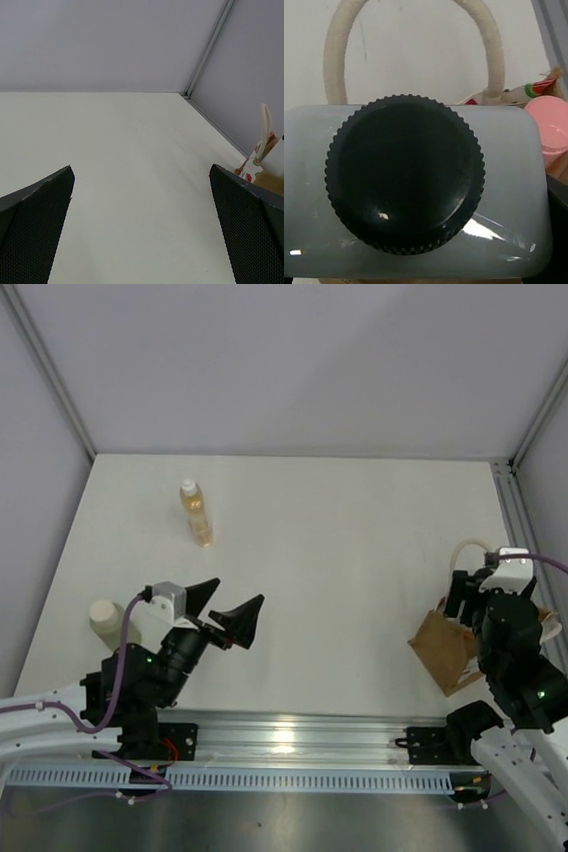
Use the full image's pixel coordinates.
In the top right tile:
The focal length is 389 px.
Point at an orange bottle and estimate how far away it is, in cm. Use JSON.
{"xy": [551, 124], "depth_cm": 18.5}
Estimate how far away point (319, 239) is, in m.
0.09
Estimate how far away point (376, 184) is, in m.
0.09
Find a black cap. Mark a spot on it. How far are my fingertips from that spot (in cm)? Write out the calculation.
Where the fingertips would meet: at (409, 156), depth: about 14.9 cm
Black cap: at (404, 169), depth: about 8.6 cm
Ahead = object depth - fingertip depth = 8.6 - 14.9 = -6.3 cm
Right of the fingertips: about -0.1 cm
Down from the fingertips: about -0.4 cm
Total distance = sqrt(ahead^2 + right^2 + down^2) = sqrt((-6.3)^2 + (-0.1)^2 + (-0.4)^2) = 6.3 cm
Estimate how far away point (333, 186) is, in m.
0.09
